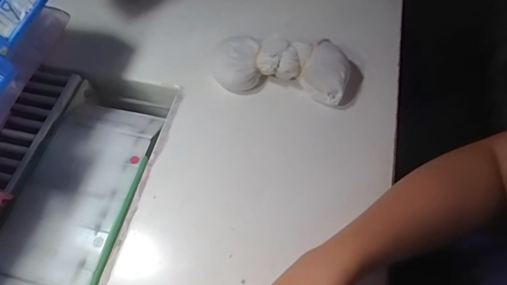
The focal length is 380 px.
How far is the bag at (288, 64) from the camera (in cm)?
45.2
